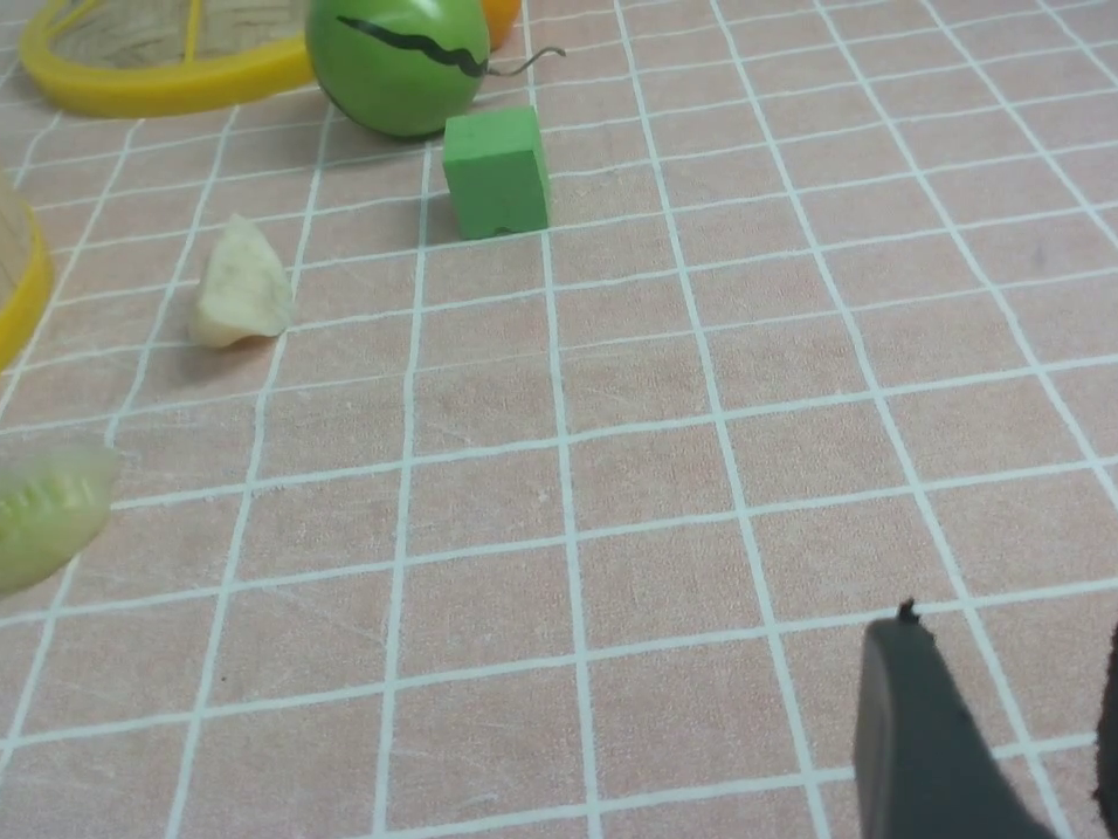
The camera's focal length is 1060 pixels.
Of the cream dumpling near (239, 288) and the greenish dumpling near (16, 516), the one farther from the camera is the cream dumpling.
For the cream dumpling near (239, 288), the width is 3.2cm.
